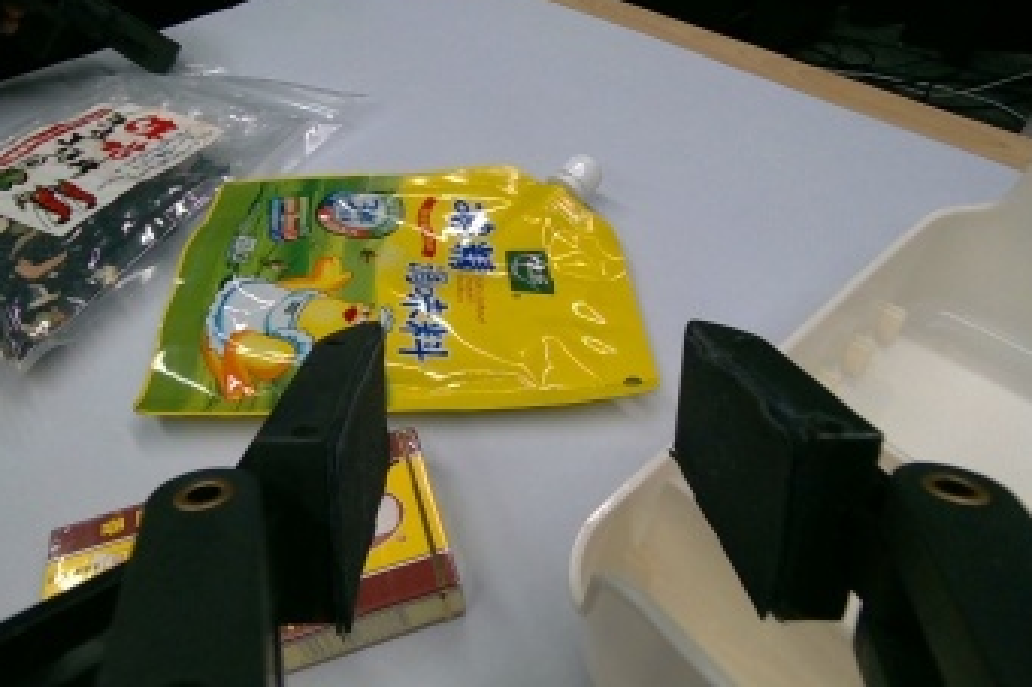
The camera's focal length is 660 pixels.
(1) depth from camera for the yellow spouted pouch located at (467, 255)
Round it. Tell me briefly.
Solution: About 31 centimeters.
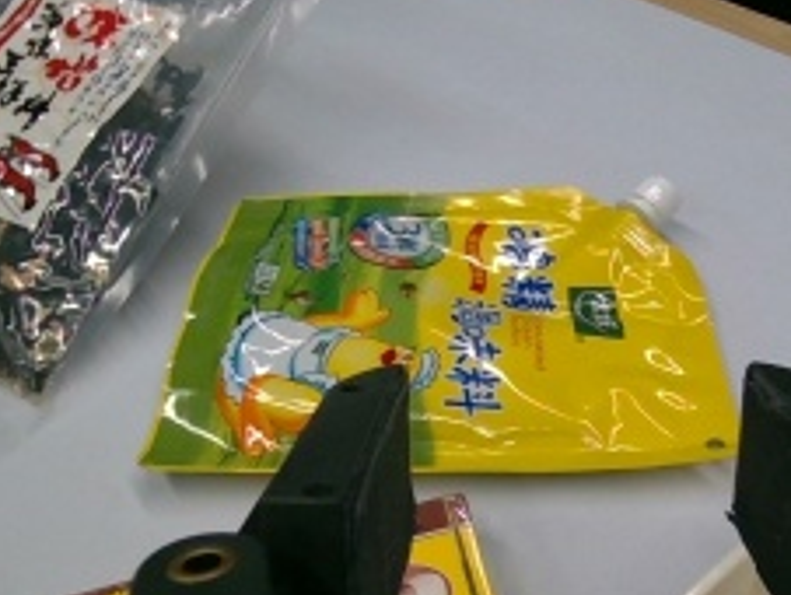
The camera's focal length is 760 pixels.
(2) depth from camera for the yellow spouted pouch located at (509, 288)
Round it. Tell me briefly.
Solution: About 31 centimeters.
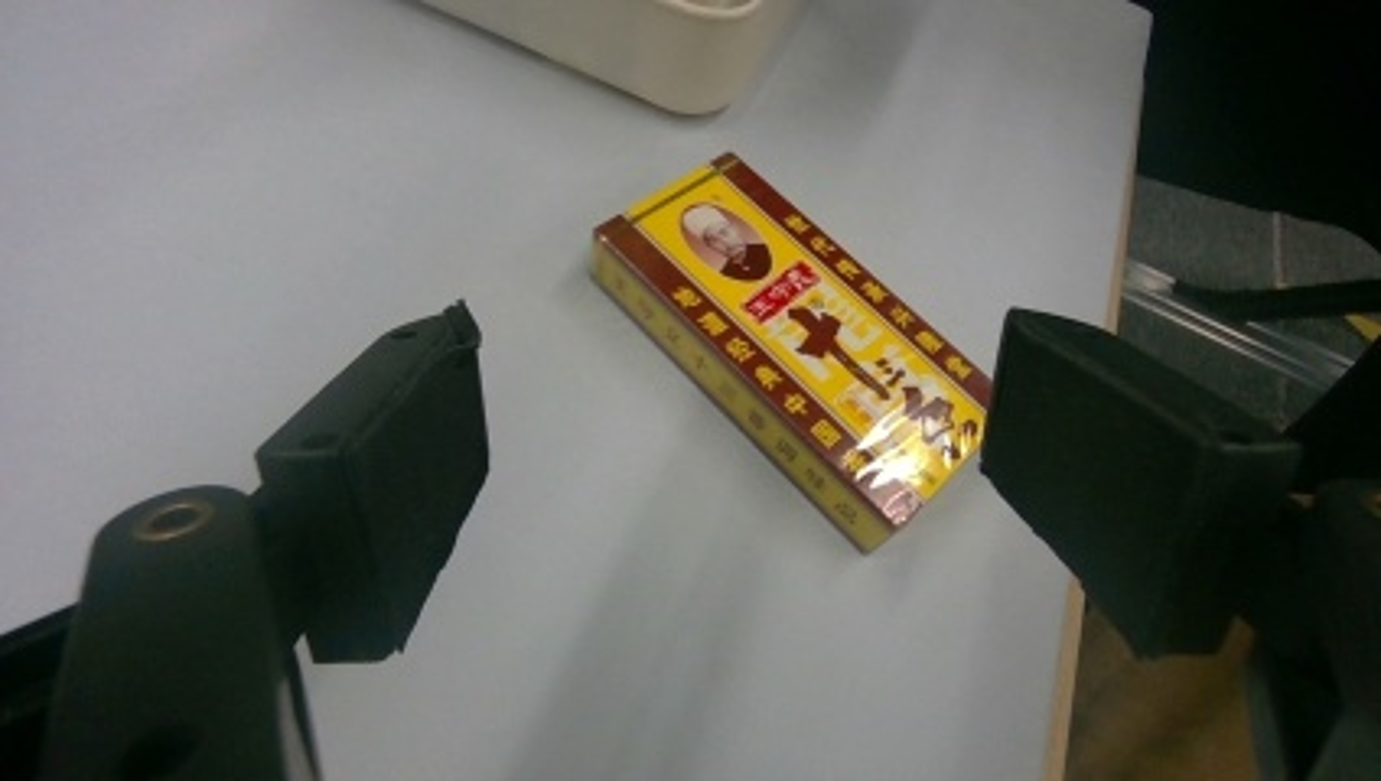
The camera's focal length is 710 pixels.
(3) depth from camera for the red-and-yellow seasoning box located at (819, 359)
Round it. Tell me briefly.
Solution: About 20 centimeters.
